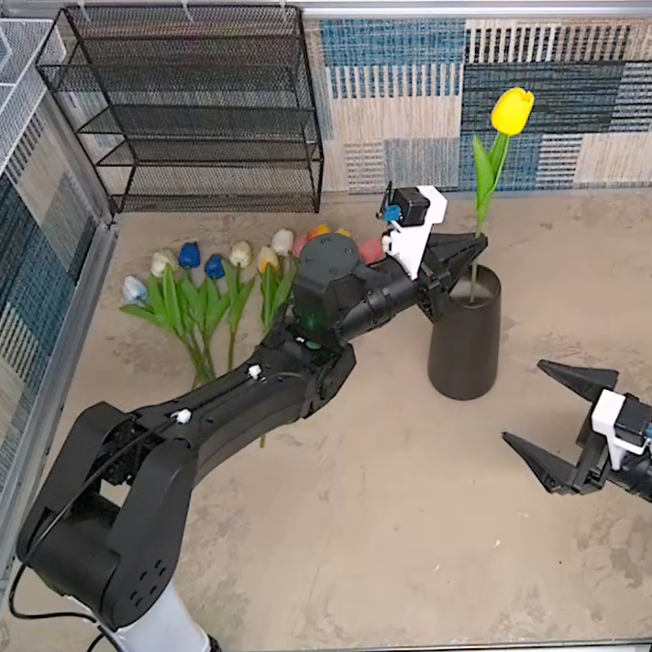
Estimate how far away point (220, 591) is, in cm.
82.2
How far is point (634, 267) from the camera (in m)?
1.149
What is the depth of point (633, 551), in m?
0.853
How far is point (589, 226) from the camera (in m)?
1.206
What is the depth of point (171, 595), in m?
0.563
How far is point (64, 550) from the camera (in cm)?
46.4
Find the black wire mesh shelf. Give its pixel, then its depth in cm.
(177, 118), 113.9 cm
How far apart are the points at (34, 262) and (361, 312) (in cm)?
62.1
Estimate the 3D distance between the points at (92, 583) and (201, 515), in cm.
43.9
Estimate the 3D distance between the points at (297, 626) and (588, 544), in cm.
36.0
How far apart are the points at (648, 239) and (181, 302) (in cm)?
77.5
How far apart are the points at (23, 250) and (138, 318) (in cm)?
18.8
